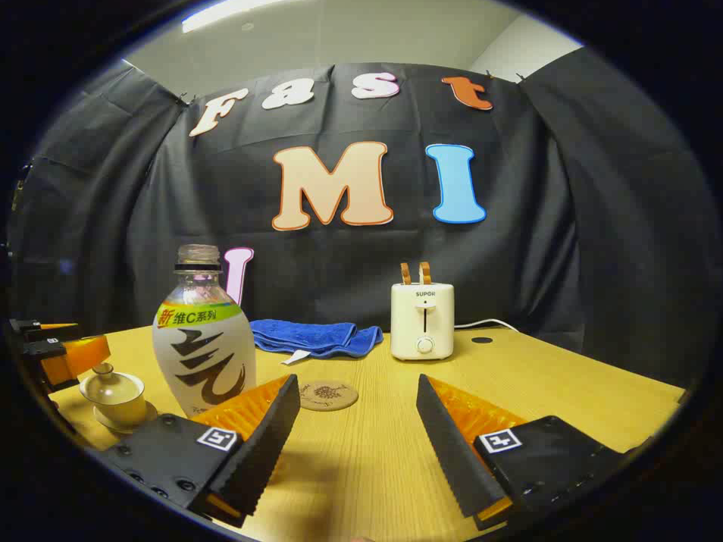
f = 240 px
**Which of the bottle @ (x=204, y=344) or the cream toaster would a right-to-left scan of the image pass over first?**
the cream toaster

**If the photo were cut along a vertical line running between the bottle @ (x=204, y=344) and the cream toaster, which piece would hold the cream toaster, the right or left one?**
right

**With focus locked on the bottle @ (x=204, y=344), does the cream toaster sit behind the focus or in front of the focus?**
behind the focus

